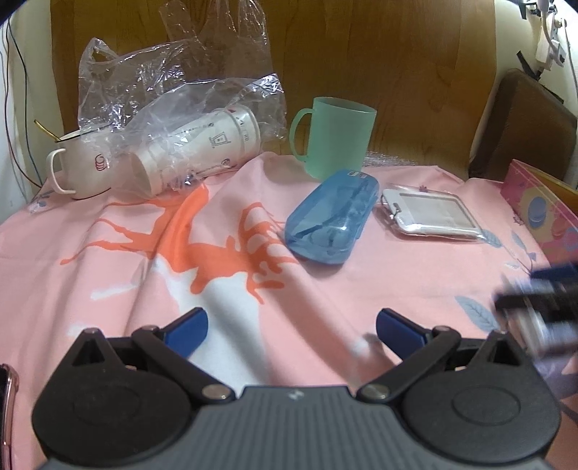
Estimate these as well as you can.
Prompt: Estimate the real-world distance between the pink cloth at (224, 260) and the green mug at (334, 137). Report lengths in centimeters. Return JSON.
Response: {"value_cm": 20.1}

Prompt: what is distance between the white cup at (81, 170) and the blue case at (332, 221)
Report lengths in centimeters. Return JSON.
Response: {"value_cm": 30.6}

Prompt: I'm wondering how far the surface at (363, 85) is from the surface at (194, 119). Report lengths in centimeters. Return JSON.
Response: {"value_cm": 24.8}

Prompt: Distance of the blue case at (332, 221) from the lens? Report lengths in centimeters. Return JSON.
Response: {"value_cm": 19.9}

Prompt: Can you tell how far the surface at (363, 85) is from the camera? Report lengths in centimeters. Return JSON.
Response: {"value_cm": 34.0}

Prompt: From the camera, how far is the pink cloth at (224, 260)? Report lengths in centimeters. Return JSON.
Response: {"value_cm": 18.7}

Prompt: depth from camera for the white cup at (81, 170)
Report lengths in centimeters. Return JSON.
Response: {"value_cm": 24.5}

Prompt: Tell me which of the green mug at (334, 137) and the surface at (264, 272) is more distant from the lens. Return JSON.
Response: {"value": "green mug at (334, 137)"}

